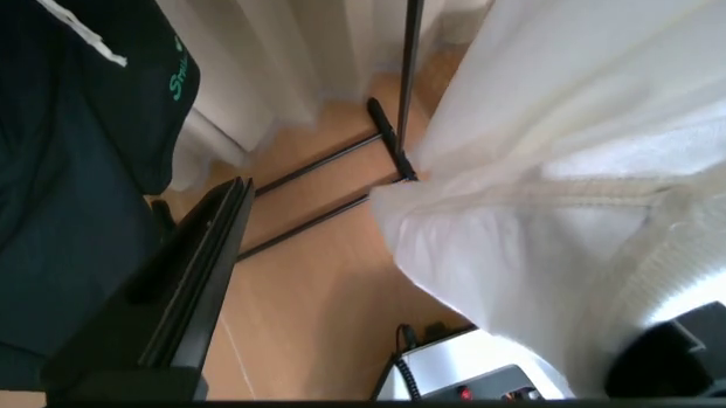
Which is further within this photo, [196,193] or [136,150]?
[196,193]

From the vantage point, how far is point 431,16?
3.429ft

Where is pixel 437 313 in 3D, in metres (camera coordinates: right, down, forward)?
(0.217, 0.318, 1.118)

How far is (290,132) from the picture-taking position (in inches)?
49.26

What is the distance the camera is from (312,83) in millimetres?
1110

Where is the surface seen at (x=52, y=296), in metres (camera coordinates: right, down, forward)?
(-0.344, 0.103, 0.422)

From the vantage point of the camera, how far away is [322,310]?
1142 millimetres

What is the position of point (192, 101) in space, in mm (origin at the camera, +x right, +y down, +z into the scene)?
(-291, -176, 653)

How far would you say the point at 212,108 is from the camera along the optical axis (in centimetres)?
91.2

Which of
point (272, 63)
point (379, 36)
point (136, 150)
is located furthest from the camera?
point (379, 36)

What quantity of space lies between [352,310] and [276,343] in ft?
0.80

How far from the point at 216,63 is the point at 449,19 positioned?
0.69 metres

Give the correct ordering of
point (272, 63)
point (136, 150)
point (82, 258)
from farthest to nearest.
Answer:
point (272, 63) > point (136, 150) > point (82, 258)

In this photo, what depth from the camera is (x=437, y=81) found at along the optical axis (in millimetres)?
1262

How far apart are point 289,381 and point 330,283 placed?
30.2 cm

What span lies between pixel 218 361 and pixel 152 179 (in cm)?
75.7

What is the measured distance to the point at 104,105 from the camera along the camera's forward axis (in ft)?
1.51

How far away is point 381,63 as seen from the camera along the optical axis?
4.028 ft

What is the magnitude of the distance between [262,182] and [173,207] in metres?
0.30

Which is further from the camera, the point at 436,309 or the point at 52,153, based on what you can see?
the point at 436,309

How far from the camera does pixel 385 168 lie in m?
1.21

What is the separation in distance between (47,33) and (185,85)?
0.27 meters

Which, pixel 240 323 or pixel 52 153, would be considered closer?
pixel 52 153
